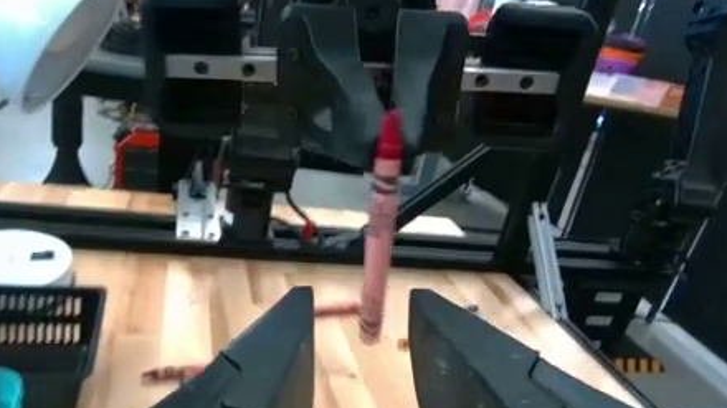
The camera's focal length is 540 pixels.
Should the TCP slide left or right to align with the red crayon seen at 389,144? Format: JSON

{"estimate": "right"}

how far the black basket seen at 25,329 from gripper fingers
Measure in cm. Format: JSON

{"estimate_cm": 41.0}

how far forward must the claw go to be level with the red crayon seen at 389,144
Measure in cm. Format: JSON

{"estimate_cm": 6.5}

